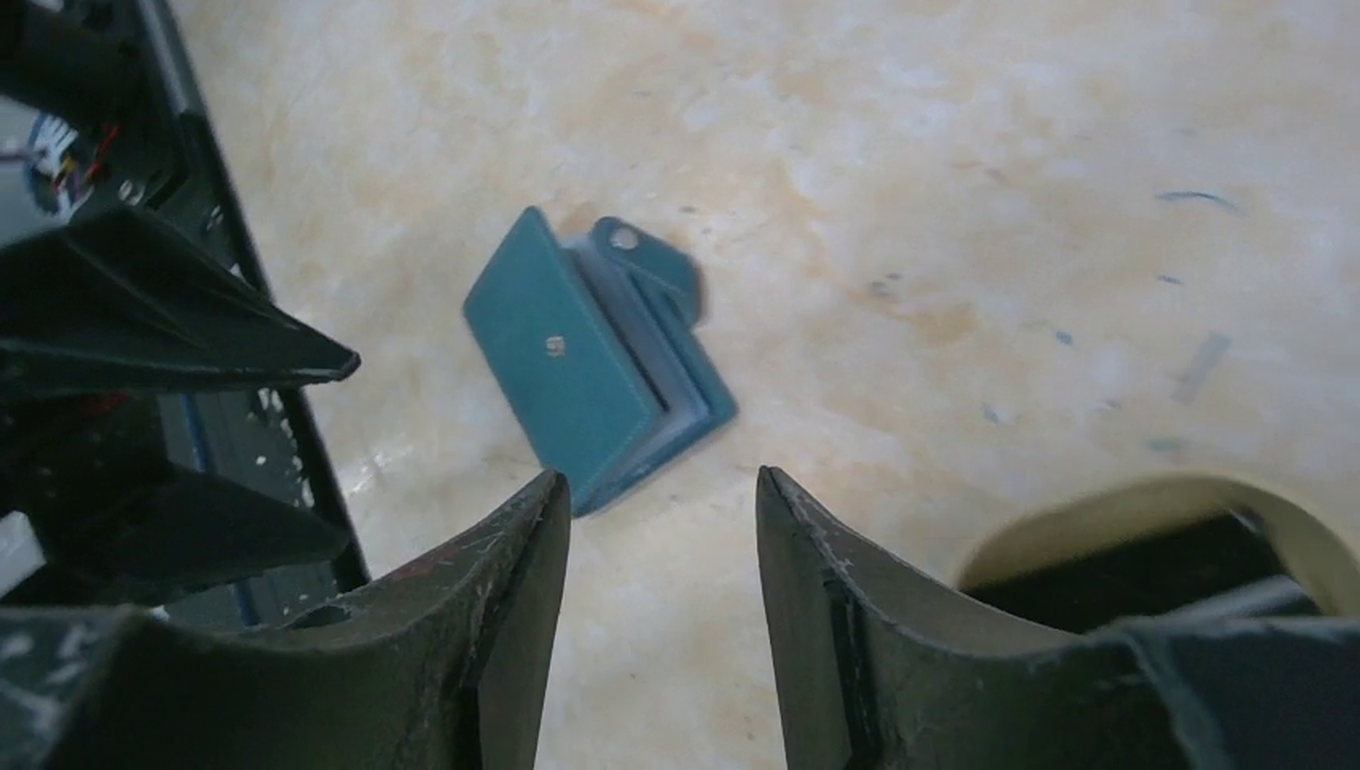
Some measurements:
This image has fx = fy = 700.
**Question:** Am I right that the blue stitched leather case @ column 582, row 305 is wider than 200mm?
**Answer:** no

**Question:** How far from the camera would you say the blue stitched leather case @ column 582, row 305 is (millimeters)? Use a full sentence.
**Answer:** The blue stitched leather case @ column 582, row 305 lies at roughly 252mm from the camera.

